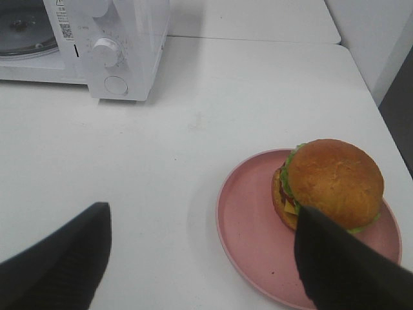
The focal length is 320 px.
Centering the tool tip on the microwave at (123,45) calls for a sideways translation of 4.3 in to the left.
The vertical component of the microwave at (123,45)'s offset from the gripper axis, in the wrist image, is 1.5 in up.
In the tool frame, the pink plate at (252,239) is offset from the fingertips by 2.2 in to the right, 6.5 in down and 8.2 in forward.
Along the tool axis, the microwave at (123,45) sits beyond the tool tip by 14.8 in.
